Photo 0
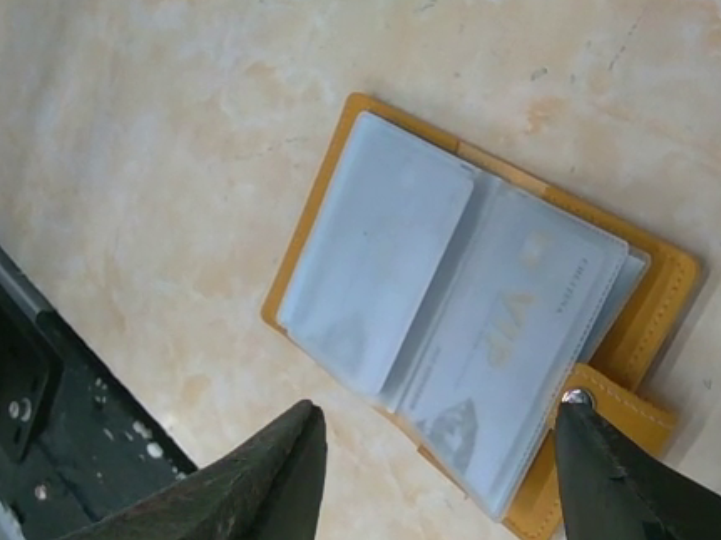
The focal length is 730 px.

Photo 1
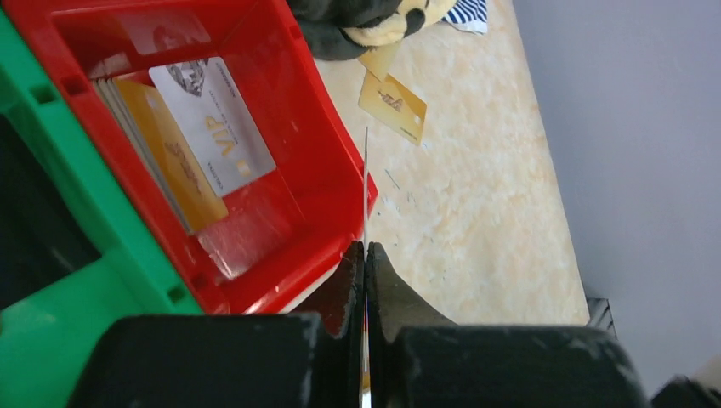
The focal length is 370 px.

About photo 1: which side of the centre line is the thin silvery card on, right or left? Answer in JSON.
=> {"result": "left"}
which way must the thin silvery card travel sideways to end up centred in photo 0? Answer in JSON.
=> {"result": "left"}
